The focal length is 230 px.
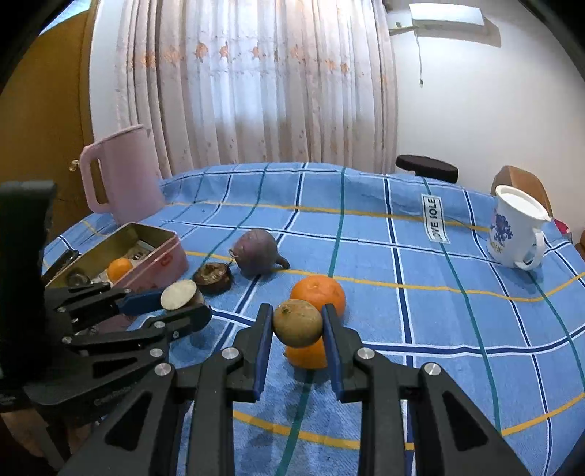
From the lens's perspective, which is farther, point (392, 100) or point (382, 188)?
point (392, 100)

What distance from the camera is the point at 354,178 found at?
35.9cm

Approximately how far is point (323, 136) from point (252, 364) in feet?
5.42

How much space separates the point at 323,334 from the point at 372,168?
2.16 meters

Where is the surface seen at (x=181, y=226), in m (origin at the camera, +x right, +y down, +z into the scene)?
(-0.200, -0.045, 0.360)

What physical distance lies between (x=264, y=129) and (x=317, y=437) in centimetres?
138.8

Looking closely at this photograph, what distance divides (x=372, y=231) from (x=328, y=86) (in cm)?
153.8

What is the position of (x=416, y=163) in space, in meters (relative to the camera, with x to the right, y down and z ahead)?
(1.049, -0.765, 1.628)

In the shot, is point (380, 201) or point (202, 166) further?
point (202, 166)

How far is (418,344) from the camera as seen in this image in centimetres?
15.3

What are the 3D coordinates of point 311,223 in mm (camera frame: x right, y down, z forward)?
(25, -43, 336)

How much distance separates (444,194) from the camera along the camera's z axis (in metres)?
0.31

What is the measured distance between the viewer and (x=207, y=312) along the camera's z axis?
154 mm

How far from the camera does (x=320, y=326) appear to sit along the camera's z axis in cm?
10.5

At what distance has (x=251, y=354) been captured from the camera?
76mm

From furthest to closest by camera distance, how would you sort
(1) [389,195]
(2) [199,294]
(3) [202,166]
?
(3) [202,166] → (1) [389,195] → (2) [199,294]

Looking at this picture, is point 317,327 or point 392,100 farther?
point 392,100

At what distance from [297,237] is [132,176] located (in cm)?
38.8

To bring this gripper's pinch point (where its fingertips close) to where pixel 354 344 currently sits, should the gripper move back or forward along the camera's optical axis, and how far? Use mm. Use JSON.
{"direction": "back", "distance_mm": 47}

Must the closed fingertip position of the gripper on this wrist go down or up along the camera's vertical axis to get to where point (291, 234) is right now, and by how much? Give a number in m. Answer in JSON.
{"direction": "up", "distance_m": 0.060}

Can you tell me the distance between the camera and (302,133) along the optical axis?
1.30 meters

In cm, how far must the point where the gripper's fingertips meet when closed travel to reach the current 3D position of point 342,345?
5.1

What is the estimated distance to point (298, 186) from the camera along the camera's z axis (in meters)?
0.39

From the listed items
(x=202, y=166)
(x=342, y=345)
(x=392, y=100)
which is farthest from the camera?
(x=392, y=100)

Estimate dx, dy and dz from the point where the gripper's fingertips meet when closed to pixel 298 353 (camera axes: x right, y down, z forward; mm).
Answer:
(1, 31, 11)

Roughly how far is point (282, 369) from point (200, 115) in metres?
1.18

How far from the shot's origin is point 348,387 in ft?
0.21
